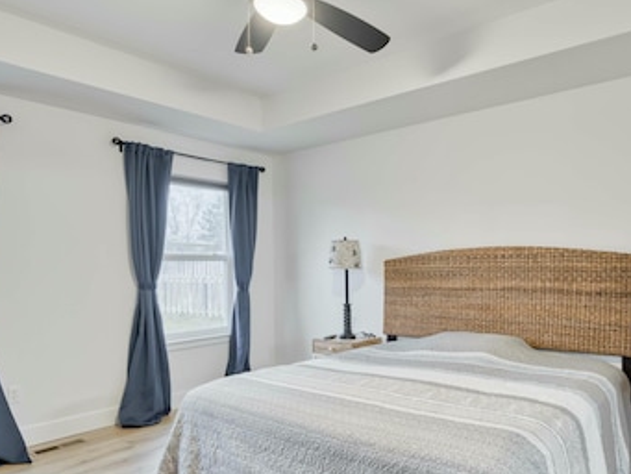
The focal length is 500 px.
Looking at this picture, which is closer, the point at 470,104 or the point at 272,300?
the point at 470,104

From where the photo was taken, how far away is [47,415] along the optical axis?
391cm

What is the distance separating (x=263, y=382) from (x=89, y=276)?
2.14 m

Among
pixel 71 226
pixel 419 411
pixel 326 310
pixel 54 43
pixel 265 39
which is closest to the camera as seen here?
pixel 419 411

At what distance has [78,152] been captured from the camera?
13.8 feet

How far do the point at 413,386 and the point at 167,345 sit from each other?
9.13 ft

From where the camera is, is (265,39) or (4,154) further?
(4,154)

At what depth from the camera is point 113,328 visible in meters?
4.30

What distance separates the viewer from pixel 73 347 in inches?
161

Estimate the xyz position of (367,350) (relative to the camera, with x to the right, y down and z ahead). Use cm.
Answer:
(38, 81, 348)

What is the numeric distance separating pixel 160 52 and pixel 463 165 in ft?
7.75

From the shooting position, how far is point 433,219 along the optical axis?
13.5 ft

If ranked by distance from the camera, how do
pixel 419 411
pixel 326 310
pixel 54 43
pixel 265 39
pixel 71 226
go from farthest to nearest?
pixel 326 310, pixel 71 226, pixel 54 43, pixel 265 39, pixel 419 411

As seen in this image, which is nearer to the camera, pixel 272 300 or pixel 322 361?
pixel 322 361

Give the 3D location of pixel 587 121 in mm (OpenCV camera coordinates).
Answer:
(1866, -791, 3238)

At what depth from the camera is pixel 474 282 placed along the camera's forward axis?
370 centimetres

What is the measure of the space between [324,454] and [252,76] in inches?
121

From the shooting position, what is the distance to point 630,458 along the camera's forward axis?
251cm

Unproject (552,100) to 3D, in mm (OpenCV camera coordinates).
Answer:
(1698, -968, 3422)

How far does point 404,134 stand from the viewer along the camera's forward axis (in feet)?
14.4

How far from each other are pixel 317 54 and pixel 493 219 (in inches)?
69.2

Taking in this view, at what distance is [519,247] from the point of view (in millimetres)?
3503

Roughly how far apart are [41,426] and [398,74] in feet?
11.7
